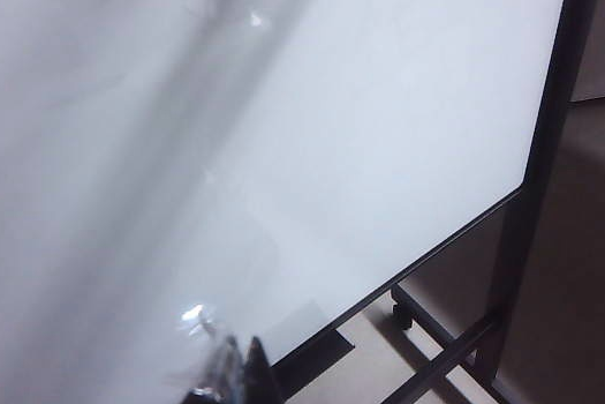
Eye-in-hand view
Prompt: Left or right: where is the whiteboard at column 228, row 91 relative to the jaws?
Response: Left.

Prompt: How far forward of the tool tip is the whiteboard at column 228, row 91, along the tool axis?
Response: 240 mm.

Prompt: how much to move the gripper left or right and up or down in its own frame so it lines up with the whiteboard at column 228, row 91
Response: 32 mm to the left, 49 mm down.

